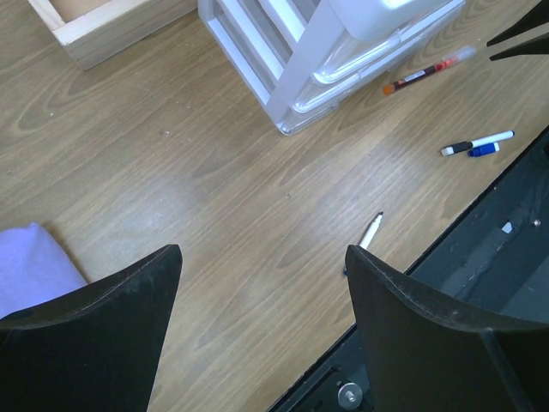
Robot, how far are your fingertips from the white pen at (464,146)?
Answer: 0.379 m
how far is the blue cap off the gripper centerline, left or right?
Answer: Right 0.285 m
How far past the fingertips, in the pointing direction, is the blue cap?
Answer: 0.255 m
Is the purple cloth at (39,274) further left than the gripper is? Return a boolean.
Answer: True
Determine the axial distance between the fingertips and the purple cloth.
Answer: 0.066 m
